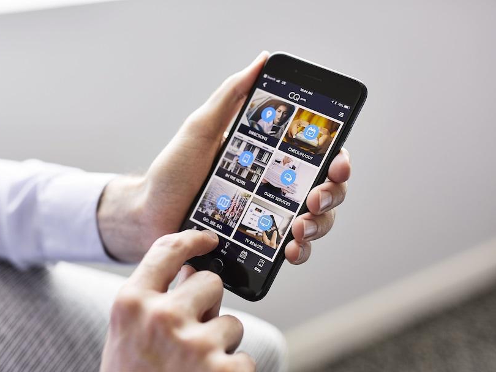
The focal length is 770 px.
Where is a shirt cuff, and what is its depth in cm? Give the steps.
Pixel: (73, 217)
Edges: (70, 260), (76, 171)
Span in pixels = √((76 - 70)² + (260 - 171)²) = 89 px
True span ≈ 5.7 cm
Distance from the camera = focal length × true span / span in pixels = 770 × 5.7 / 89 = 49.3 cm
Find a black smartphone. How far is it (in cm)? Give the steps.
Pixel: (272, 168)
Edges: (225, 286), (318, 65)
Span in pixels = √((318 - 225)² + (286 - 65)²) = 240 px
True span ≈ 13.5 cm
Distance from the camera = focal length × true span / span in pixels = 770 × 13.5 / 240 = 43.3 cm
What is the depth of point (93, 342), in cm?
46.1
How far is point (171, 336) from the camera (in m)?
0.35
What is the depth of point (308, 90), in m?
0.44
